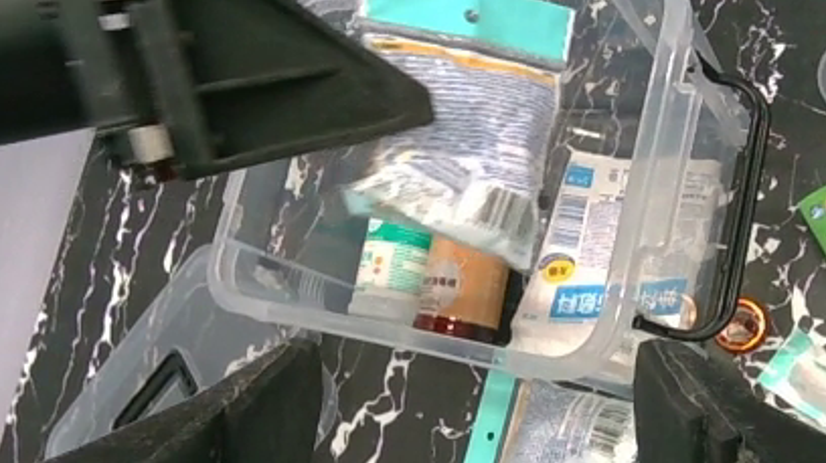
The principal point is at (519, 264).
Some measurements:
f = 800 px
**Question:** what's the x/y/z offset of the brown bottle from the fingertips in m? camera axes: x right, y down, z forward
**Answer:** (-0.021, 0.000, 0.250)

